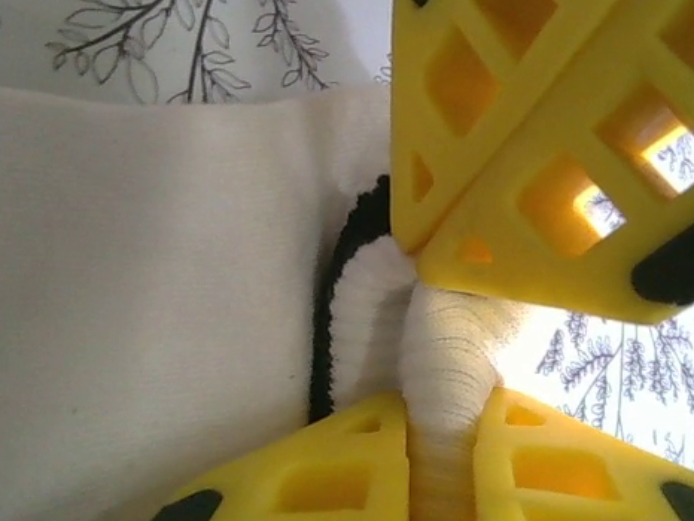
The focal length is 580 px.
**Question:** How distant is the cream sock at (124,302) from the gripper fingertips, in millimetres? Roughly is fine. Don't use digits.
**Answer:** Fifty-two millimetres.

